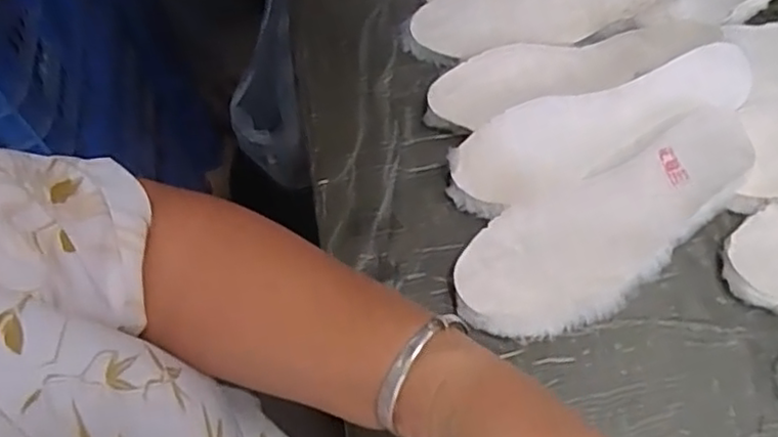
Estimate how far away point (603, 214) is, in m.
0.485
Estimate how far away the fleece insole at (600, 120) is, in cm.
54.9
